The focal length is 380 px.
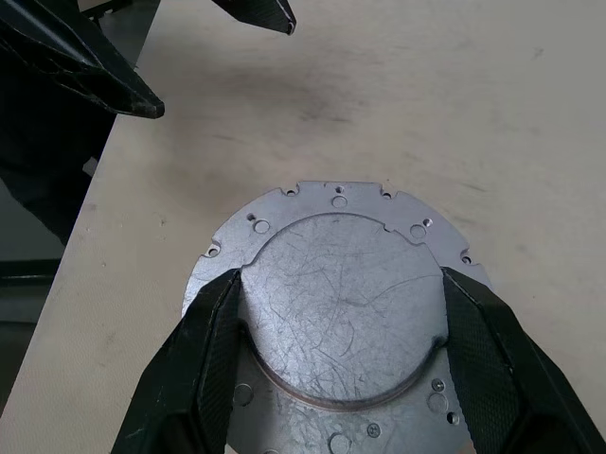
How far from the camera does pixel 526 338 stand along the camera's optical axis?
74 mm

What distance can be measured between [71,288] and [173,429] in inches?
4.26

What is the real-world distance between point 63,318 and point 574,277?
18.9cm

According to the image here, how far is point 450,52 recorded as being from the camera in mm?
222

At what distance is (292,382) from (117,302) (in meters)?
0.09

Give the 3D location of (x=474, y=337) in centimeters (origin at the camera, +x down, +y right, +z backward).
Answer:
(2.4, 3.7, -8.0)

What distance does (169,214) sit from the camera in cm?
16.3

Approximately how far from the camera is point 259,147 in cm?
18.6

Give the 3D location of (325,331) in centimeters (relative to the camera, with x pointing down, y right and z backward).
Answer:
(2.7, 0.6, -9.4)

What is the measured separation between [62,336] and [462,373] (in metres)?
0.13

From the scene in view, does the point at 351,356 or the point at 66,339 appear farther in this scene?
the point at 66,339

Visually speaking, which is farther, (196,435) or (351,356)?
(351,356)

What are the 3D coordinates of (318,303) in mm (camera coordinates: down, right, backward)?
(20, 5, -98)

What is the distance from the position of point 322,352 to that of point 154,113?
7.8cm

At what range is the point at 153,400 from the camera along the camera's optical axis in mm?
63

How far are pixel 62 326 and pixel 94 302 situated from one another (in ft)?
0.04

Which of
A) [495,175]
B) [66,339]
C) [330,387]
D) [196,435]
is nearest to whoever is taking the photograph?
[196,435]

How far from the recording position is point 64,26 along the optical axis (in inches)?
3.66

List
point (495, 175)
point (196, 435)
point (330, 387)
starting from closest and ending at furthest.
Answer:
point (196, 435) → point (330, 387) → point (495, 175)

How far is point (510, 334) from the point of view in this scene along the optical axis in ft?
0.24

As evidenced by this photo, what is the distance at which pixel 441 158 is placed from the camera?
0.18m

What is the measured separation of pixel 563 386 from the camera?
0.07m

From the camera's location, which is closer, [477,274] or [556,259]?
[477,274]
